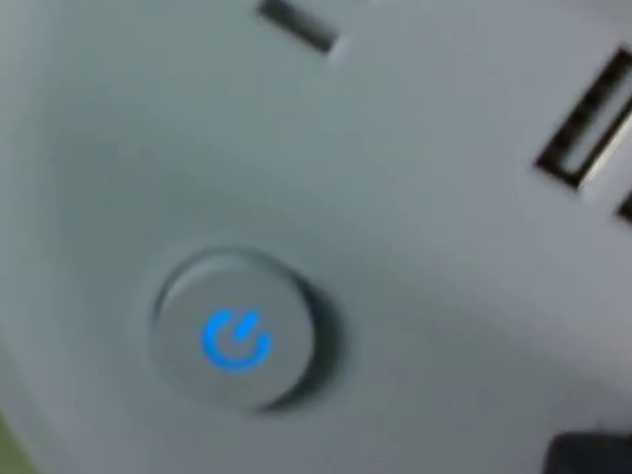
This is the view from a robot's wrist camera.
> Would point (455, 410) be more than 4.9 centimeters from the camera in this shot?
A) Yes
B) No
A)
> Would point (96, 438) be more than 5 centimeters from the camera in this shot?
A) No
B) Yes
B)
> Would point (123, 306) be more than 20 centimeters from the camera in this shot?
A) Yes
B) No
B)
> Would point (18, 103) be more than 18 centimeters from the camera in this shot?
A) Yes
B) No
B)
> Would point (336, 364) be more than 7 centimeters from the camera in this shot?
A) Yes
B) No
A)
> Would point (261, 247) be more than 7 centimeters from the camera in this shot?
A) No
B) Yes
B)
